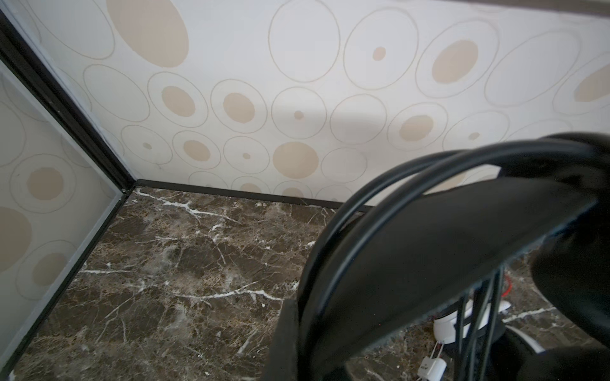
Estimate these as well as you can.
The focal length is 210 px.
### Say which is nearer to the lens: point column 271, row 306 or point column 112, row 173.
point column 271, row 306

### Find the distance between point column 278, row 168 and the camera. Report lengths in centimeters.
50

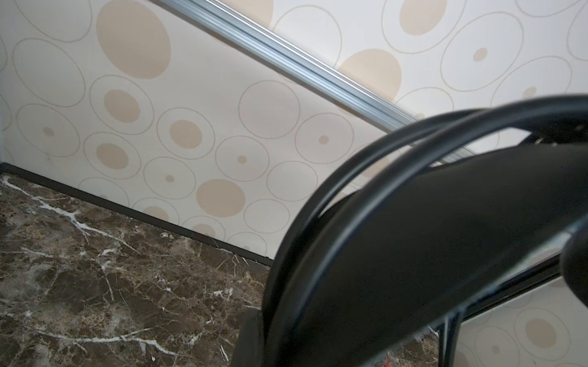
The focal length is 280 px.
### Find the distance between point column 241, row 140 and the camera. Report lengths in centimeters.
49

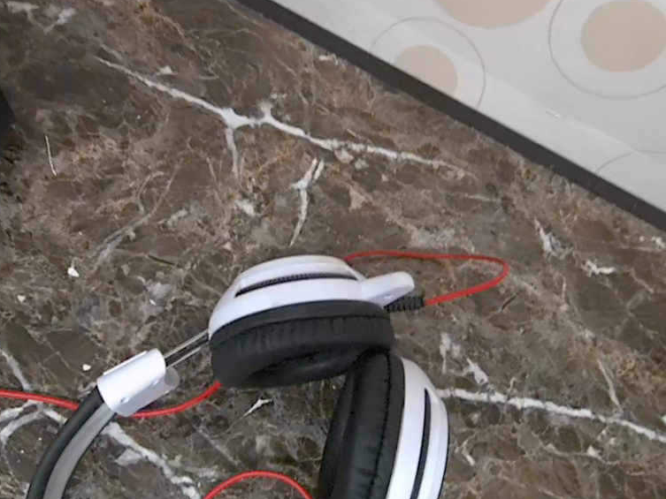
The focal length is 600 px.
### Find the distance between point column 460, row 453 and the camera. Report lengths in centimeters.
38

